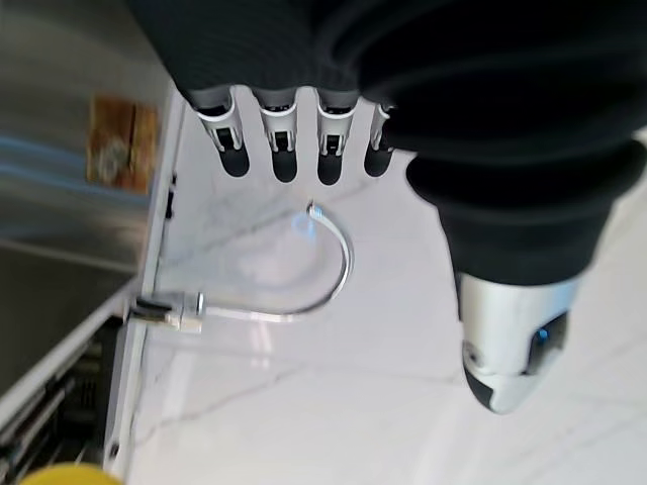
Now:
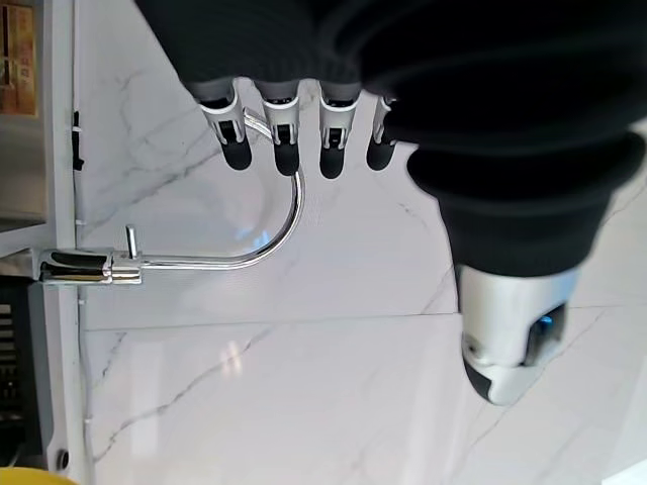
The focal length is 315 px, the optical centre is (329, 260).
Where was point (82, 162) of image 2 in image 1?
[172, 213]
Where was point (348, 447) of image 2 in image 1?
[346, 484]
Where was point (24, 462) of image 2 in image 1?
[88, 457]
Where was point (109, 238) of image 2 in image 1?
[182, 275]
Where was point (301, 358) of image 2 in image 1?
[319, 398]
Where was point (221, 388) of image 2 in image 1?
[246, 409]
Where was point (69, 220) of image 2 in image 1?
[154, 260]
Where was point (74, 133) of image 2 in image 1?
[170, 191]
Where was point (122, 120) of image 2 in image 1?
[210, 183]
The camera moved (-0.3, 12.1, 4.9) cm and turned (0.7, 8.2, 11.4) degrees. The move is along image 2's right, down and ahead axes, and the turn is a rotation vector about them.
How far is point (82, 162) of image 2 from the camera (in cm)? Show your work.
Same point in image 1: (172, 213)
Lens distortion: small
Without the rotation = (172, 213) rotated by (-0.7, -8.2, -11.4) degrees = (105, 252)
Shift in y = 252 − 162 = 90 px
Pixels from centre = 252 − 260 = -8 px
Depth = (focal length × move down − pixels from centre × move ahead) ÷ shift = (315 × 12.1 − (-8) × 4.9) ÷ 90 = (3811.5 − (-39.2)) ÷ 90 = 3850.7 ÷ 90 = 42.8 cm
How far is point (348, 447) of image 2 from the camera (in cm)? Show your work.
Same point in image 1: (346, 484)
Lens distortion: small
Without the rotation = (346, 484) rotated by (-0.7, -8.2, -11.4) degrees = (346, 485)
Shift in y = 485 − 447 = 38 px
Pixels from centre = 485 − 260 = 225 px
Depth = (focal length × move down − pixels from centre × move ahead) ÷ shift = (315 × 12.1 − 225 × 4.9) ÷ 38 = (3811.5 − 1102.5) ÷ 38 = 2709 ÷ 38 = 71.3 cm
